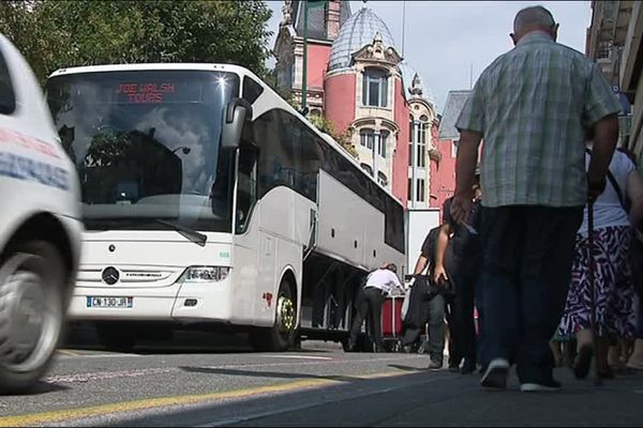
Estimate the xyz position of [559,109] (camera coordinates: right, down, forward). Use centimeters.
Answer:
(126, -55, 546)

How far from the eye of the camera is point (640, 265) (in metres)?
8.75

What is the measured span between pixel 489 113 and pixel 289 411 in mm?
2102

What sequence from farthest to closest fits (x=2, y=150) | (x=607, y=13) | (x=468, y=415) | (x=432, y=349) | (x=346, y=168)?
1. (x=607, y=13)
2. (x=346, y=168)
3. (x=432, y=349)
4. (x=2, y=150)
5. (x=468, y=415)

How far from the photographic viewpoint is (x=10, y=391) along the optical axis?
550 centimetres

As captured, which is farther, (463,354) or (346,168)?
(346,168)

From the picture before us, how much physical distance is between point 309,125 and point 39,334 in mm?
11538

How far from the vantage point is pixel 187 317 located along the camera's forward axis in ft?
39.2

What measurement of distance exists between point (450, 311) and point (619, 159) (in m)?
2.46

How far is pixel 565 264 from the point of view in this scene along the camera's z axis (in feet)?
18.0

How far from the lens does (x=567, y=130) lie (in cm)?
549

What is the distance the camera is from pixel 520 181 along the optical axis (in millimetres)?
5422

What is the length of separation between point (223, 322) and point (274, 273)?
1.97m

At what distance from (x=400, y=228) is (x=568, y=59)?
2251 centimetres

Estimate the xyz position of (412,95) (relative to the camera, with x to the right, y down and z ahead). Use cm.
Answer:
(653, -854, 7475)

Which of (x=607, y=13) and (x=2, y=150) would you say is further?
(x=607, y=13)

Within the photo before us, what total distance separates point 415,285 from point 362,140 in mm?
53789

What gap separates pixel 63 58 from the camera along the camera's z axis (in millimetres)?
17297

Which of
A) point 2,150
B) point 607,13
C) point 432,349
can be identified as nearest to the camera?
point 2,150

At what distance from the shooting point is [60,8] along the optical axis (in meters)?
22.0

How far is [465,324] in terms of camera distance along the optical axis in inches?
335

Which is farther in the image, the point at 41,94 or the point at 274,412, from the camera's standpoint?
the point at 41,94

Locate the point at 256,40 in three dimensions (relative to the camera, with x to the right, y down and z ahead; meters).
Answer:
(-1.53, -4.10, 24.42)
